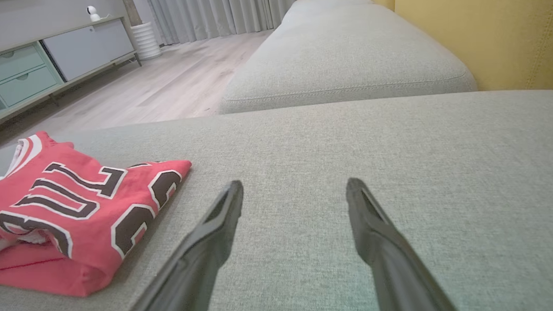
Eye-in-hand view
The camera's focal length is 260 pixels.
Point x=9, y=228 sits 17 centimeters from the camera.
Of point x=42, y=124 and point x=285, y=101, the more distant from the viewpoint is point x=42, y=124.
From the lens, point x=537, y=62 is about 42 centimeters away.
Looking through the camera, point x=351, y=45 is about 64 centimeters away.
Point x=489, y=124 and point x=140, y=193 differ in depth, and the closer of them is point x=140, y=193.
